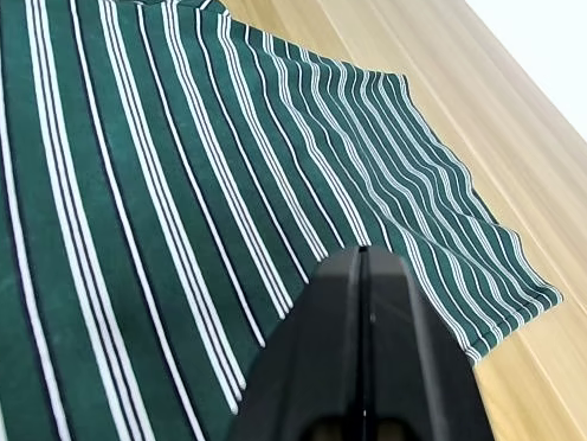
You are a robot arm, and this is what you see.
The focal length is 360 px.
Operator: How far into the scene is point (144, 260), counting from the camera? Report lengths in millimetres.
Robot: Approximately 163 mm.
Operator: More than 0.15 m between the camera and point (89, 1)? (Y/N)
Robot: Y
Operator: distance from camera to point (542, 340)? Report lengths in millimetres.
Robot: It's roughly 272 mm from the lens.
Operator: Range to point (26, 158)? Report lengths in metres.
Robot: Somewhere near 0.169 m.
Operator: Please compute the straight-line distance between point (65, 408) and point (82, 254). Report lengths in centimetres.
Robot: Estimated: 5.7 cm.
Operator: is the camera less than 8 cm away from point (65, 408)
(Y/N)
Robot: N
